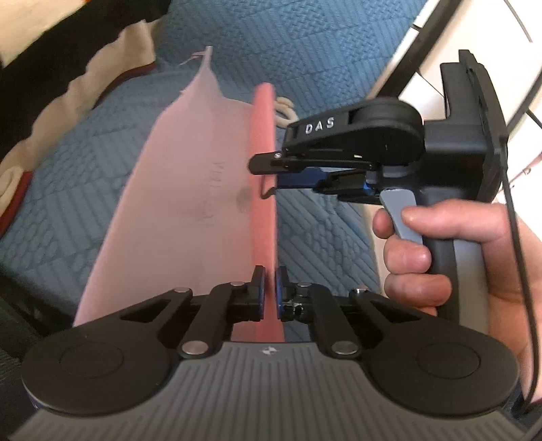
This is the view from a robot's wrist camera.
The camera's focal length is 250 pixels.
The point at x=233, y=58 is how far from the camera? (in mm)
Approx. 359 millimetres

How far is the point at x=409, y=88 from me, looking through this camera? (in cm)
Approx. 38.8 centimetres

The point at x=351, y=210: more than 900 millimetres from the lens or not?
No

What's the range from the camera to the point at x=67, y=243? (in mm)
Approx. 167 millimetres

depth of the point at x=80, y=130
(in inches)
Approx. 9.0 inches

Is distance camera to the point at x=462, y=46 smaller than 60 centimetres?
Yes

